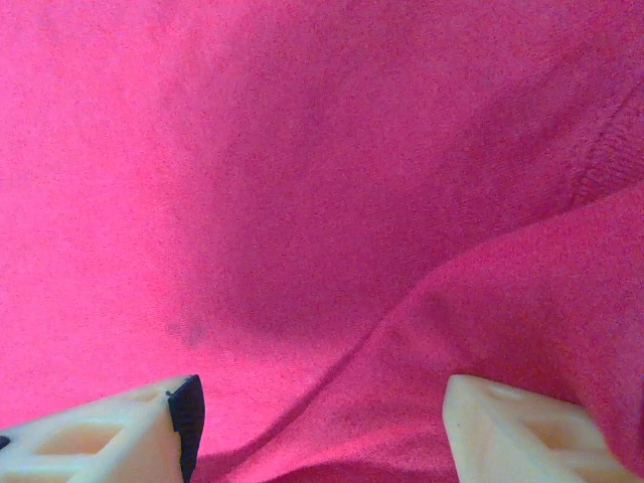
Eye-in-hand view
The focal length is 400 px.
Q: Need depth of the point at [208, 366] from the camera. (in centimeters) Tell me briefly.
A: The camera is separated from the point at [208, 366] by 12 centimeters.
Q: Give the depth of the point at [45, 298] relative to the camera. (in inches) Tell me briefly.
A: From the viewpoint of this photo, the point at [45, 298] is 5 inches away.
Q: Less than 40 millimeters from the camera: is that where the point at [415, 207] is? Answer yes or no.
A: no
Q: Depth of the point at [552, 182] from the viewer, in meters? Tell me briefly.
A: Seen from the camera, the point at [552, 182] lies at a depth of 0.08 meters.
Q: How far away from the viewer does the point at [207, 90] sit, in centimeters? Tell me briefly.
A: The range from the camera to the point at [207, 90] is 11 centimeters.
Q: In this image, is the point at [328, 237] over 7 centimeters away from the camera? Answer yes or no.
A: yes
